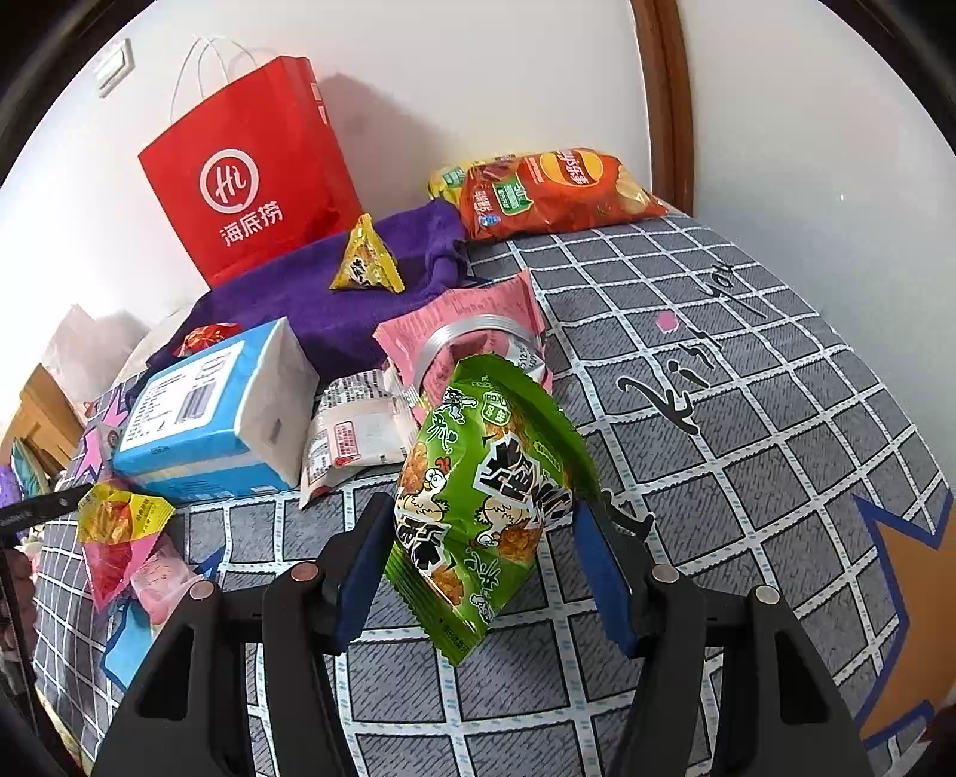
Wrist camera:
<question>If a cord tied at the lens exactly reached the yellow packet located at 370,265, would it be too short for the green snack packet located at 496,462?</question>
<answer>no</answer>
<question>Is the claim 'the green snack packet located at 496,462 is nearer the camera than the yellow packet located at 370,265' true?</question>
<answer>yes</answer>
